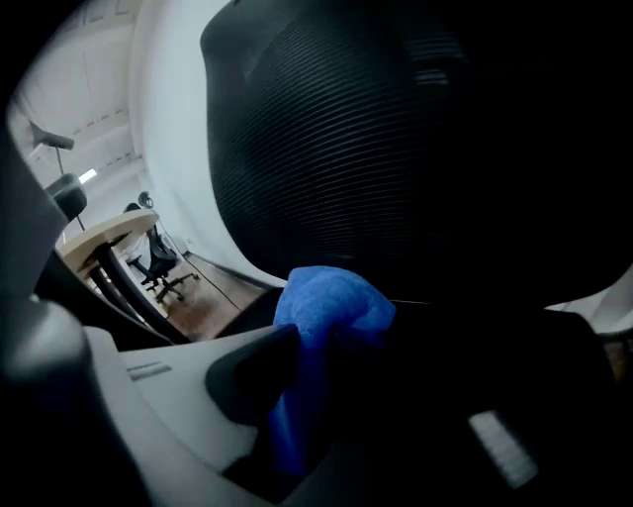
Tell me the distance from the viewpoint to the blue cloth at column 321, row 327. [meters]
0.093m
From the camera's point of view, which is nearer: the surface at column 328, row 326 or the surface at column 242, row 342?
The surface at column 242, row 342
Tell me the distance between the camera and the surface at column 231, row 351. [meters]
0.053m
